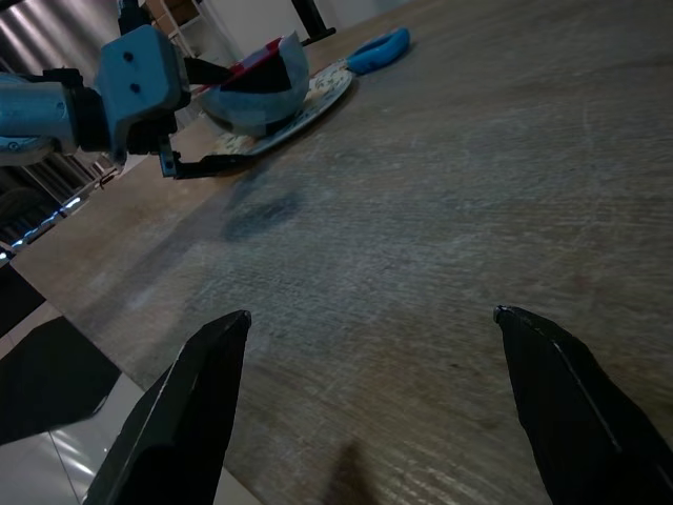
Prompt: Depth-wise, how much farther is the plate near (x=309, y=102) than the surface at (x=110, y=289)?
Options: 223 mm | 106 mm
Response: 106 mm

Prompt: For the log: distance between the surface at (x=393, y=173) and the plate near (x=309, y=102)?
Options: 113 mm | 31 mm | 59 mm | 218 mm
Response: 218 mm

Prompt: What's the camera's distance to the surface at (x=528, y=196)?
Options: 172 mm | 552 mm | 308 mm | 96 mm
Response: 172 mm

